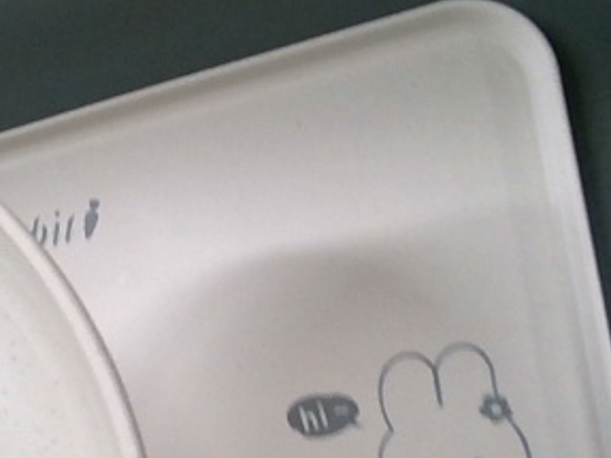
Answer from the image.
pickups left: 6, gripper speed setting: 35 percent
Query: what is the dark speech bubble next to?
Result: it's just left of the outline drawing with two rounded ears, which looks like a rabbit.
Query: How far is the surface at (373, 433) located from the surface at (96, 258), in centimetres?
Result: around 13.5 centimetres
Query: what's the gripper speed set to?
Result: the gripper speed is set to 35 percent.
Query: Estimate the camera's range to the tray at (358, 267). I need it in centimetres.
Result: around 31.3 centimetres
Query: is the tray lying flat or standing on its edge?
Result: it's lying flat with its printed side facing up.
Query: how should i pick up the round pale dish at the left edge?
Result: grip it gently by its raised rim and keep it level in case there's something in it.
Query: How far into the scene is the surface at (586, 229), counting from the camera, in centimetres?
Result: around 29.4 centimetres
